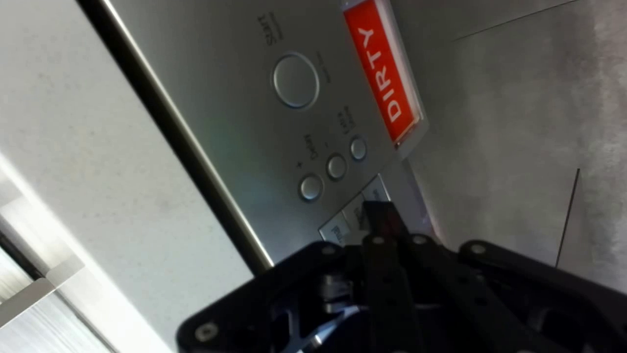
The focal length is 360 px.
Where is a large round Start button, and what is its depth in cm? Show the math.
Position in the image: (295, 77)
Edge pixels: (285, 56), (305, 105)
Size in pixels = sqrt((305 - 285)**2 + (105 - 56)**2) = 53 px
True size ~ 2.1 cm
Distance = focal length * true size / size in pixels = 360 * 2.1 / 53 = 14.3 cm
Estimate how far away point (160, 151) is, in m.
0.116
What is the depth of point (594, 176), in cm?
81.6
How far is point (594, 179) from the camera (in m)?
0.820
